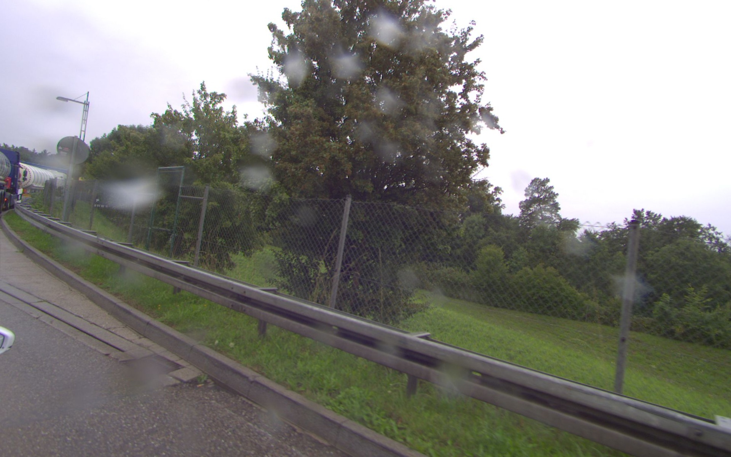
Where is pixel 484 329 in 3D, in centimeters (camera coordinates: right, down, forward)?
(974, 727, 3107)

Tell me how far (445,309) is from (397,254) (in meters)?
25.7

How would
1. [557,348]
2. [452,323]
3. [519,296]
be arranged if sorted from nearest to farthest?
1. [557,348]
2. [452,323]
3. [519,296]

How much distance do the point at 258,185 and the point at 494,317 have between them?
3406 centimetres

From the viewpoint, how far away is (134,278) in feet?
21.8

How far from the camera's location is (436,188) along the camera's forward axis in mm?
10102

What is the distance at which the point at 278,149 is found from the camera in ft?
27.9

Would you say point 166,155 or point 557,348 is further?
point 557,348

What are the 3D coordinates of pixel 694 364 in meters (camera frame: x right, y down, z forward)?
(25.28, 9.36, 29.05)

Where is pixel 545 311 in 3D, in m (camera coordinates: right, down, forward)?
(17.92, 7.01, 37.76)

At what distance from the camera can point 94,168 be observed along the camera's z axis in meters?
43.0

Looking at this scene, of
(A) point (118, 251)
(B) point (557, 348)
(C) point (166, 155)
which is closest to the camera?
(A) point (118, 251)

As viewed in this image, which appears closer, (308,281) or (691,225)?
(308,281)

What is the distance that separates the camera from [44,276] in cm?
666

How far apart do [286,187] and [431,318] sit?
26.4 m

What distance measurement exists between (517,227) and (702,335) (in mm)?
40229

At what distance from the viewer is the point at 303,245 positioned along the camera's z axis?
40.2 ft

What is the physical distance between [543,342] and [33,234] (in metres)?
31.2

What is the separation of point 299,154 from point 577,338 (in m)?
34.2

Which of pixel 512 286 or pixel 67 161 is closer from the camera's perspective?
pixel 67 161

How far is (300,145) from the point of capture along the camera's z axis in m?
7.52

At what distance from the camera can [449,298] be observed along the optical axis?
4256 cm

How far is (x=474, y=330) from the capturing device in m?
30.7
